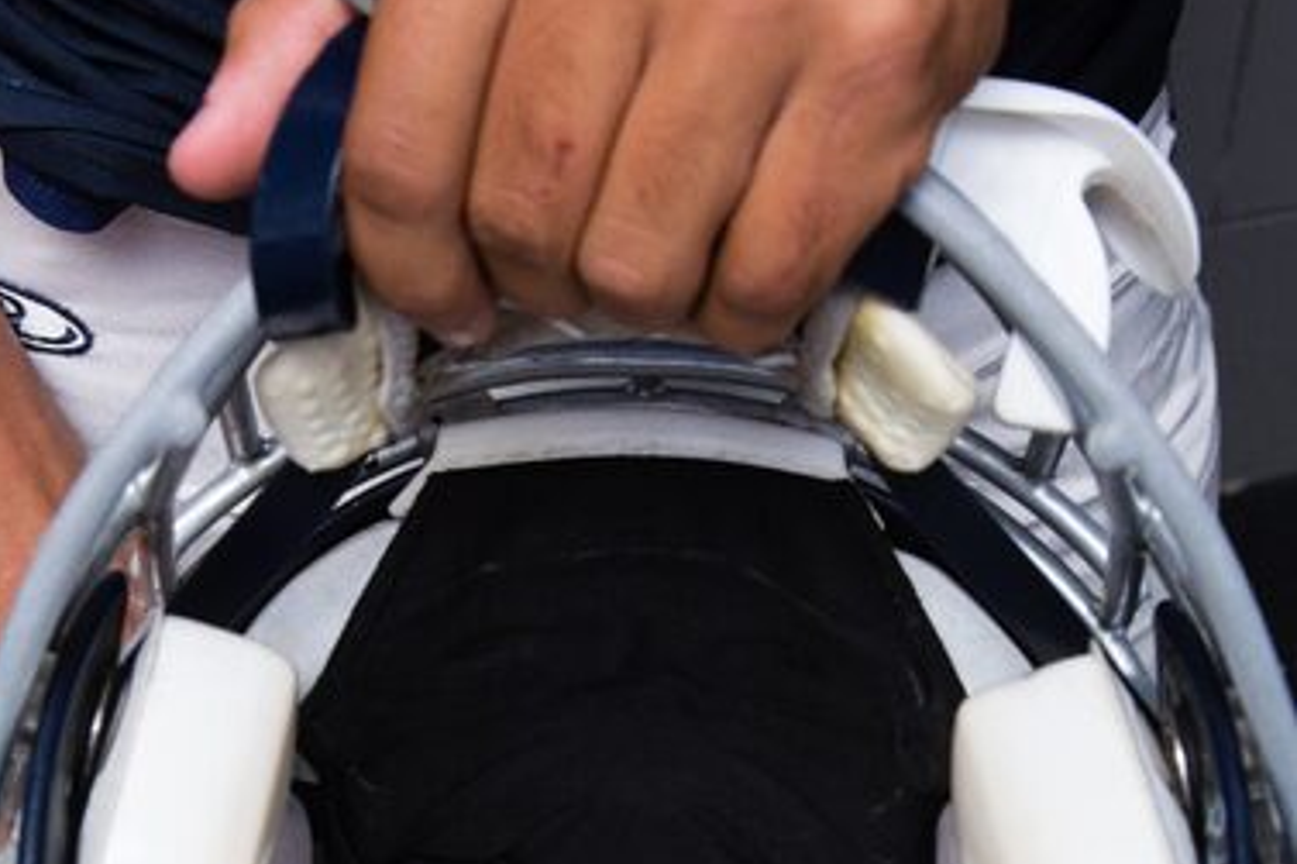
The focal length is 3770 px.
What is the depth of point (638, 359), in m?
0.732
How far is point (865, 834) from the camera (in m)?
0.773
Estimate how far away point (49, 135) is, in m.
0.735
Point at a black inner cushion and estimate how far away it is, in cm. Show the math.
Position in the image: (634, 693)
Opposite edges: (304, 707), (958, 686)
Apparent size = sqrt((958 - 304)^2 + (707 - 686)^2) = 654 px
Actual size ≈ 13.5 cm
Depth = focal length * actual size / apparent size = 3770 * 13.5 / 654 = 77.8 cm
